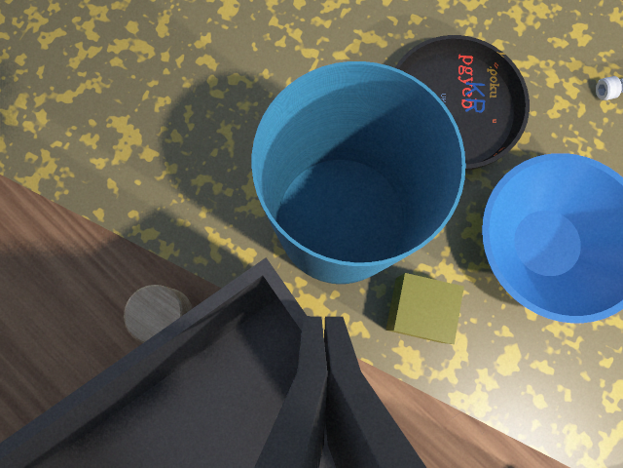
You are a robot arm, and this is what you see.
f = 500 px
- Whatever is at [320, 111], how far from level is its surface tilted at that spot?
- 88 degrees.
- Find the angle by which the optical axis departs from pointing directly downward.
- 11 degrees.
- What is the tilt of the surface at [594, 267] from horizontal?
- 43 degrees.
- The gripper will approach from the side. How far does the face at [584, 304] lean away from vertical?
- 42 degrees.
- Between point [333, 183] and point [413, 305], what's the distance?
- 8 cm.
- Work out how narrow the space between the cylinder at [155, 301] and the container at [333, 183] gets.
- 6 cm.
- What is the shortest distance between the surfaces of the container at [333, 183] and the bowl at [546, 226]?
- 3 cm.
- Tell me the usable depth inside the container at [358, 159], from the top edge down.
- 10 cm.
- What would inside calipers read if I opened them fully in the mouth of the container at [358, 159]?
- 7 cm.
